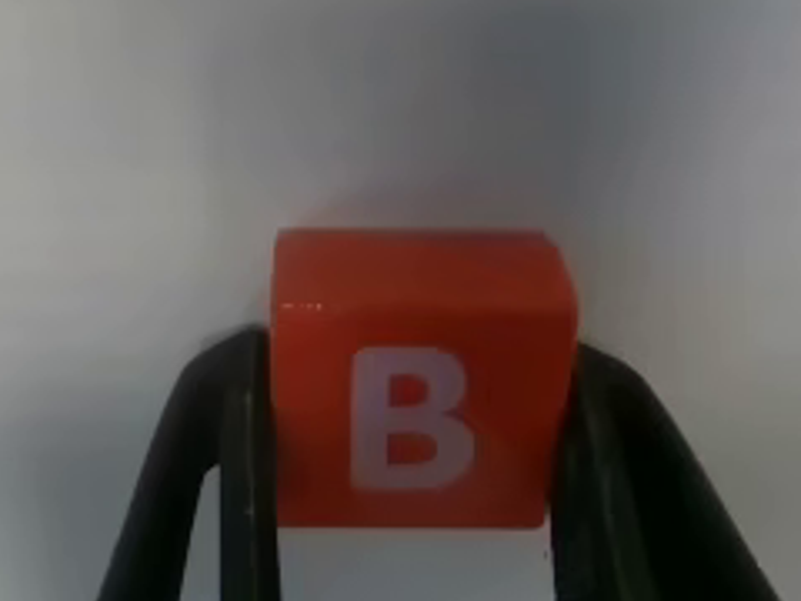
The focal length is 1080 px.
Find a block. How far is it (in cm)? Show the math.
Location: (422, 318)
Opposite edges: (272, 378), (569, 378)
Apparent size = 569 - 272 = 297 px
Real size ≈ 3.0 cm
Distance = focal length × real size / apparent size = 1080 × 3.0 / 297 = 10.9 cm
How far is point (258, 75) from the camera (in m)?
0.107
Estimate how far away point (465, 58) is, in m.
0.107
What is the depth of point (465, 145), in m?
0.112
